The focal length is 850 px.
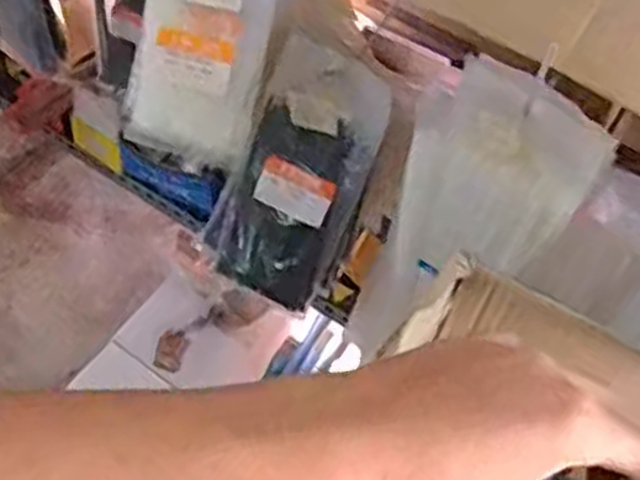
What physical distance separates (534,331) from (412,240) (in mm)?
171

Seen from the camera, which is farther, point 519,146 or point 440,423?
point 519,146

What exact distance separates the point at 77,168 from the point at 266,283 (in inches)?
47.15

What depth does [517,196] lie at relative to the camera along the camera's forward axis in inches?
23.09

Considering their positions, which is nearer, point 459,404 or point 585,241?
point 459,404

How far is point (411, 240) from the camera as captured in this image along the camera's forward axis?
654mm

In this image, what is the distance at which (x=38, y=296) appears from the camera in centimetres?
165.7

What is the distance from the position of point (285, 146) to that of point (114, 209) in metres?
1.10

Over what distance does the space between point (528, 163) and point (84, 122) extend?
2.416ft

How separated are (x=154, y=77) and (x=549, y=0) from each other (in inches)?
11.55

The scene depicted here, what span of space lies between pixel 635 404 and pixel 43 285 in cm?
138.6

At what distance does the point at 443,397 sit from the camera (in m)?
0.33

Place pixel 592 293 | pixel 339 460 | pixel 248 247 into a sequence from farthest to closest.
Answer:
pixel 248 247 → pixel 592 293 → pixel 339 460

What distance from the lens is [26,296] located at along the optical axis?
1658 millimetres

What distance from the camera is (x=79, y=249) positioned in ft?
5.52

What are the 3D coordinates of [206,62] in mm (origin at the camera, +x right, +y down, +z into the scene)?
(-85, -134, 627)

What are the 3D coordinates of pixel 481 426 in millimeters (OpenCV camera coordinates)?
(60, 70, 328)

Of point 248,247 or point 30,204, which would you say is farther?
point 30,204

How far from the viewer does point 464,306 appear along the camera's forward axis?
0.50m

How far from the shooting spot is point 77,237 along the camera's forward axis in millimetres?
1688

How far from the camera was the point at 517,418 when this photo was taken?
0.33 m

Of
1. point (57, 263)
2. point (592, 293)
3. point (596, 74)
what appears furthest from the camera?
point (57, 263)

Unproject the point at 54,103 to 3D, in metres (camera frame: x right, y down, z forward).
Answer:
(-0.384, -0.198, 1.196)
